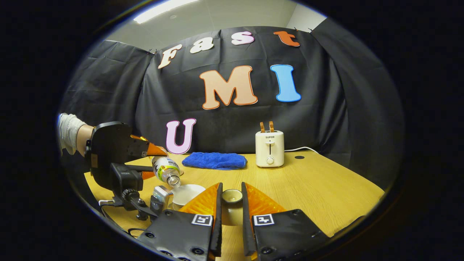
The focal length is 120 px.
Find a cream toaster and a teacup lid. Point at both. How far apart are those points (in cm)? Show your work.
Cream toaster: at (269, 148), depth ≈ 46.8 cm
Teacup lid: at (232, 197), depth ≈ 11.7 cm
Gap in the image plane ≈ 15.9 cm
Depth gap = 46.8 − 11.7 = 35.1 cm
Straight-line distance = √(gap in the image plane² + depth gap²) = √(15.9² + 35.1²) = 38.5 cm
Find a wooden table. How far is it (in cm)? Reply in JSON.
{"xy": [319, 188], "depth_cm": 22.5}
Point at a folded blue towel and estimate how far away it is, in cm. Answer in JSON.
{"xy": [214, 160], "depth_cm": 58.2}
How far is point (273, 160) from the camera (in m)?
0.46
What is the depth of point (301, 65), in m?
0.57
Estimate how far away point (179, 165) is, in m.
0.59
